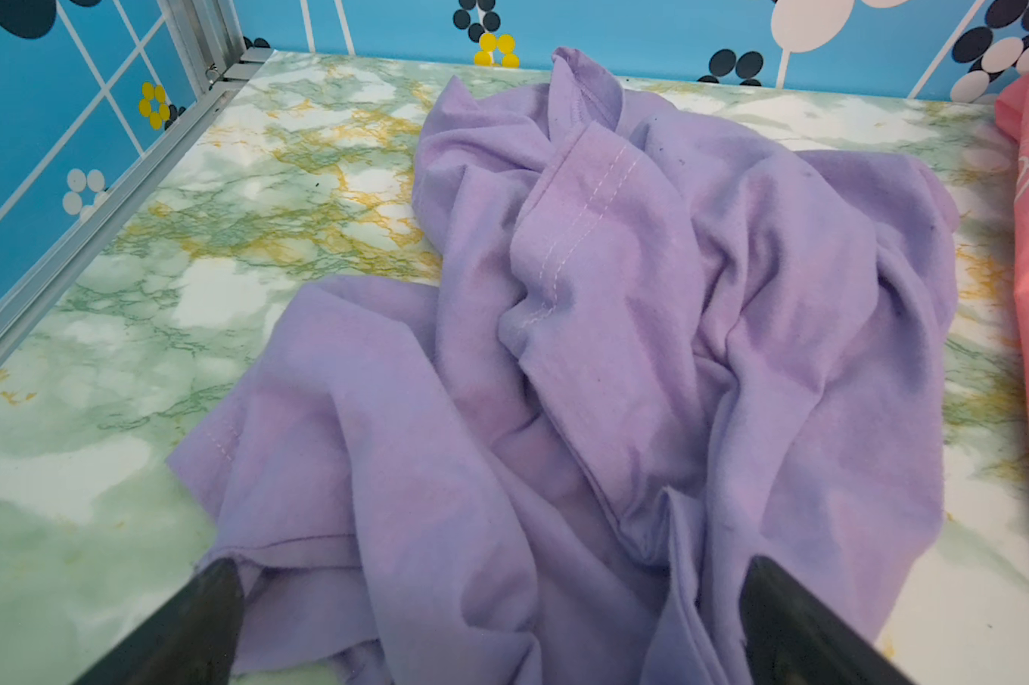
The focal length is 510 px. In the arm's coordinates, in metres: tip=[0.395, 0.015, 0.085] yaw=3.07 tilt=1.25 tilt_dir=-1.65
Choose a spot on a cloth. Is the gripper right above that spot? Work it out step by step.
Cloth: at (499, 464)
Where the gripper would land: (479, 644)
Error right in the image ≈ 0.008 m
Error up in the image ≈ 0.048 m
Image right, in the arm's axes = (cos(yaw), sin(yaw)) = (cos(3.07), sin(3.07)) = (-0.997, 0.072)
Image up, in the arm's axes = (-sin(yaw), cos(yaw)) = (-0.072, -0.997)
Move = error right × image right + error up × image up = 0.008 × (-0.997, 0.072) + 0.048 × (-0.072, -0.997) = (-0.011, -0.047) m
Goal = tip + move = (0.395, 0.015) + (-0.011, -0.047) = (0.384, -0.032) m
Distance to move = √((-0.011)² + (-0.047)²) = 0.048 m
Lined up (within 0.02 m)? 0.048 ≥ 0.02, so no
